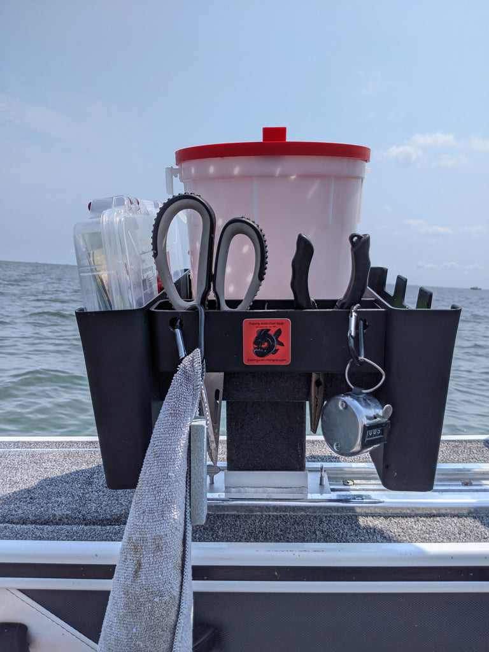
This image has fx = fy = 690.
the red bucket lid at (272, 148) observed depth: 24.5 inches
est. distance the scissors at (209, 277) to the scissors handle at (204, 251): 1.0 inches
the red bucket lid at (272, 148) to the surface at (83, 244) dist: 7.5 inches
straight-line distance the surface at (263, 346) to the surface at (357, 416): 3.8 inches
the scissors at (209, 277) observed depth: 23.3 inches
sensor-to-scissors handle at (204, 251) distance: 22.7 inches
